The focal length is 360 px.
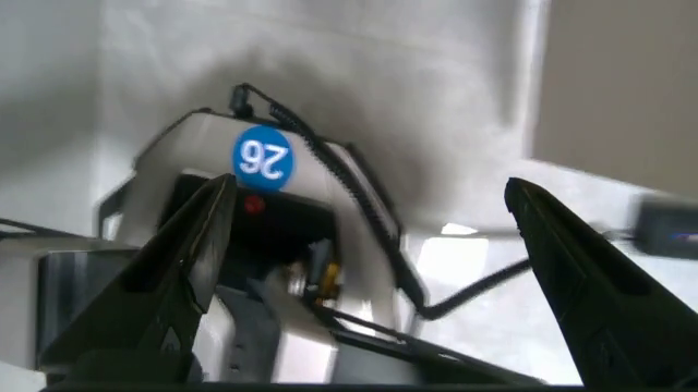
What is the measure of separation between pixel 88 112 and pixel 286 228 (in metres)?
0.607

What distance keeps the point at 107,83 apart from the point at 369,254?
733mm

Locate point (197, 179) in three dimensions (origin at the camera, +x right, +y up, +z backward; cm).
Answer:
(-22.9, 2.4, -54.4)

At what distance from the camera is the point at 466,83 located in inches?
27.74

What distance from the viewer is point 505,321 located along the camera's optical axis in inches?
30.87

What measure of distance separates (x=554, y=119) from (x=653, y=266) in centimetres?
45.7

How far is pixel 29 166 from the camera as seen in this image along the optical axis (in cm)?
71.4

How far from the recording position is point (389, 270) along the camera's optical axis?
1.761 ft

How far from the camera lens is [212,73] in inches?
30.75

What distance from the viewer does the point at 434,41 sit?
2.276 ft

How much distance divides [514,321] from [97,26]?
111.0 centimetres

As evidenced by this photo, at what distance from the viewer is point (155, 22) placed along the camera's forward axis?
78.1 cm

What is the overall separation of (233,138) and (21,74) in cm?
46.9

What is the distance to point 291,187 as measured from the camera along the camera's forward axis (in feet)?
1.744

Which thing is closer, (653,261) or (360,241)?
(360,241)

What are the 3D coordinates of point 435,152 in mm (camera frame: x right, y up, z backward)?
(181, 86, -736)

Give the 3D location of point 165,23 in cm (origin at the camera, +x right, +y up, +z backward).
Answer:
(-40.1, 37.8, -77.9)

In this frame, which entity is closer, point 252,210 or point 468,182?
point 252,210

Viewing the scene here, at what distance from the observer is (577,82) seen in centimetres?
44.8

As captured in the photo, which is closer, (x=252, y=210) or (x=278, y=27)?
(x=252, y=210)

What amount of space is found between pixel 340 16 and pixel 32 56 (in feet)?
1.924
